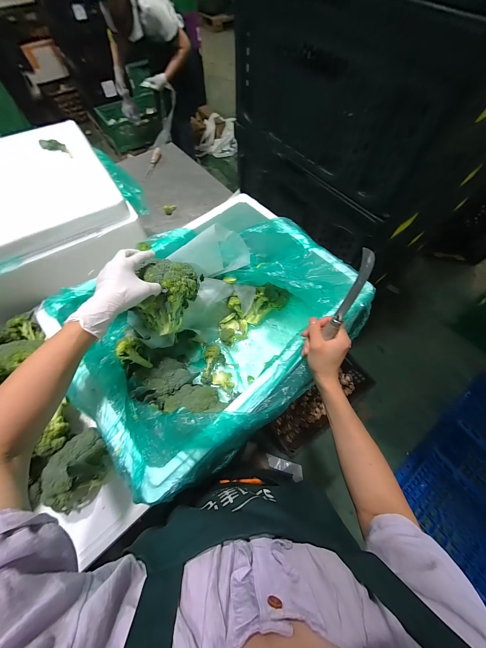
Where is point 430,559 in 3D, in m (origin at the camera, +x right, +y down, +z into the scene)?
(0.198, 0.248, 0.244)

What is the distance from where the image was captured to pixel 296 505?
1.152ft

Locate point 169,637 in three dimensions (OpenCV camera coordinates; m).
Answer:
(-0.054, 0.229, 0.169)

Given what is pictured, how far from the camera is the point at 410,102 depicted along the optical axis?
398mm

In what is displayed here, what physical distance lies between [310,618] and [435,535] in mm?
1313

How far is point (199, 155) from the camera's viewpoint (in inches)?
87.07

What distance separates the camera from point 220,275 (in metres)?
0.618

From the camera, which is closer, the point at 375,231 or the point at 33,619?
the point at 33,619

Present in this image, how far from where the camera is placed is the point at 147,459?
346mm

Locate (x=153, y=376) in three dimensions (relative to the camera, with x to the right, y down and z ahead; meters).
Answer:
(-0.193, 0.113, 0.499)

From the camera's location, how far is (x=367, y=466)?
1.151 feet

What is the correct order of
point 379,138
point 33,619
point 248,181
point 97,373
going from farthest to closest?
point 248,181 > point 379,138 > point 97,373 > point 33,619

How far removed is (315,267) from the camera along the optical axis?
0.516 meters

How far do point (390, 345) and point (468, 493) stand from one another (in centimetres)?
72.1

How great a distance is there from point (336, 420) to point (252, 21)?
0.867m

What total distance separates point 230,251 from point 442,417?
134.4 centimetres

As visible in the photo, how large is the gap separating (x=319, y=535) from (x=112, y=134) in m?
2.924

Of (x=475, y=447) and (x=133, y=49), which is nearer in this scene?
(x=475, y=447)

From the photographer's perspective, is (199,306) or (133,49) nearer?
(199,306)

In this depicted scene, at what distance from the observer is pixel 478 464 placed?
1.066 meters

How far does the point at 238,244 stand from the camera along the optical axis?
22.43 inches

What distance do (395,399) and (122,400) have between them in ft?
4.537

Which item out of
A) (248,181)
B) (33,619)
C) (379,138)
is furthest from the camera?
(248,181)
